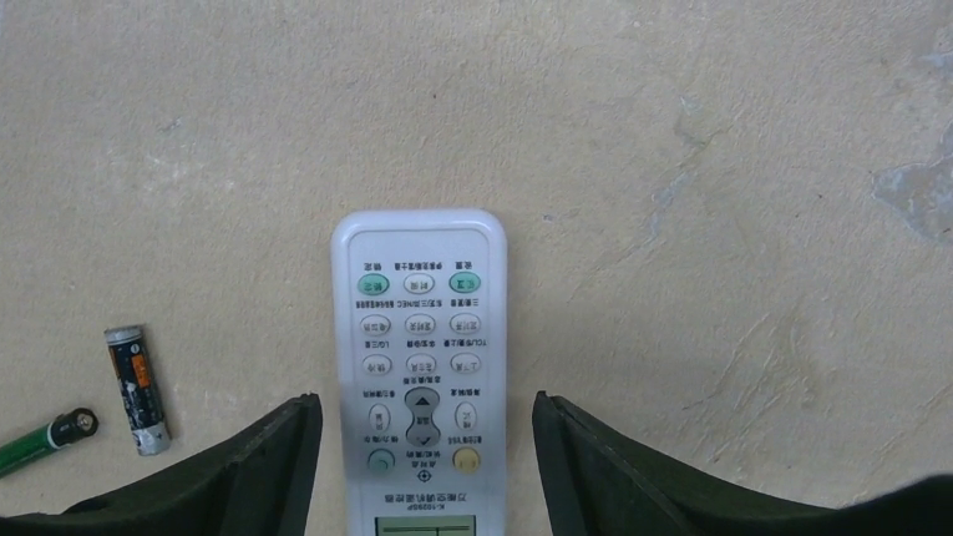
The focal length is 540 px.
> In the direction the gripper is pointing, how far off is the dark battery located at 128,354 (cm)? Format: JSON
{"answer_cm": 2.1}
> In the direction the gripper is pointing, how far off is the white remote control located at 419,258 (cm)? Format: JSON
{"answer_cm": 2.9}
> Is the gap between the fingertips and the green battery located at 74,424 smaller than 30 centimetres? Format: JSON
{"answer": true}
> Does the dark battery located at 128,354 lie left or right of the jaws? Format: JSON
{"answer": "left"}
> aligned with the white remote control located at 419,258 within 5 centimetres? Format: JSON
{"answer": true}
